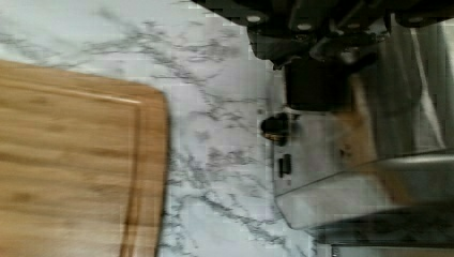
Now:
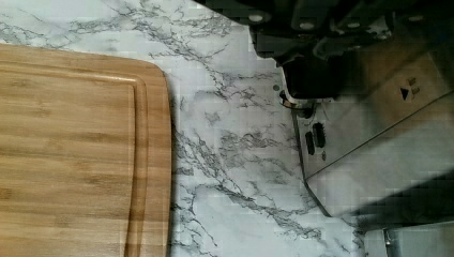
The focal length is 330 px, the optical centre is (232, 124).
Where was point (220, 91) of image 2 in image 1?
[211, 112]
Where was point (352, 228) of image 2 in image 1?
[312, 237]
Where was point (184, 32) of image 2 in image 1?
[184, 57]
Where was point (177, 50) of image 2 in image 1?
[176, 73]
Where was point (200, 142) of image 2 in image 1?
[189, 158]
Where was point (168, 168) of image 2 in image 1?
[161, 181]
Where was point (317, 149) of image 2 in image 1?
[284, 175]
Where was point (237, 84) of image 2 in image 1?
[226, 106]
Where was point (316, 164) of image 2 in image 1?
[282, 187]
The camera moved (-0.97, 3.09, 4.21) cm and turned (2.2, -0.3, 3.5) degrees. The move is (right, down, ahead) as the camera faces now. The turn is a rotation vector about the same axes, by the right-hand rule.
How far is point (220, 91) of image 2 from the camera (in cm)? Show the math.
In image 1: (211, 112)
Lens distortion: small
Corrected for the turn = (211, 112) rotated by (-2.2, 0.3, -3.5) degrees = (212, 126)
Disparity in y = 126 - 91 = 35 px
Pixels from centre = 126 - 124 = 2 px
Depth = (focal length · move down - pixels from centre · move ahead) / disparity = (330 · 3.09 - 2 · 4.21) / 35 = (1019.7 - 8.42) / 35 = 1011.28 / 35 = 28.9 cm
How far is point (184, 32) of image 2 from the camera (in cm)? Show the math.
In image 1: (184, 57)
Lens distortion: small
Corrected for the turn = (184, 57) rotated by (-2.2, 0.3, -3.5) degrees = (183, 73)
Disparity in y = 73 - 32 = 41 px
Pixels from centre = 73 - 124 = -51 px
Depth = (focal length · move down - pixels from centre · move ahead) / disparity = (330 · 3.09 - (-51) · 4.21) / 41 = (1019.7 - (-214.71)) / 41 = 1234.41 / 41 = 30.1 cm
